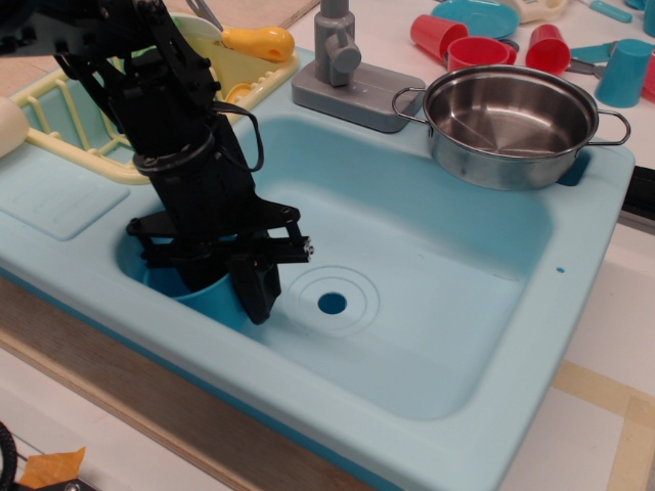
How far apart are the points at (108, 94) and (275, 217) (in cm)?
9.4
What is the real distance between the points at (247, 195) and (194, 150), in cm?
5.2
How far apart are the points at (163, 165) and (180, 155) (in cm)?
0.9
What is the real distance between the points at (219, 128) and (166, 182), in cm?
3.9
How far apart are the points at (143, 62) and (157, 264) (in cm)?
11.2
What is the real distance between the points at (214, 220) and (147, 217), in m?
0.055
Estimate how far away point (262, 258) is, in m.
0.325
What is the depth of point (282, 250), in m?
0.317
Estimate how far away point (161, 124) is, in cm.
27.7
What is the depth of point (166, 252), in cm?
34.3
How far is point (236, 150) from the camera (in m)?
0.328
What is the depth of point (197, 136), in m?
0.293
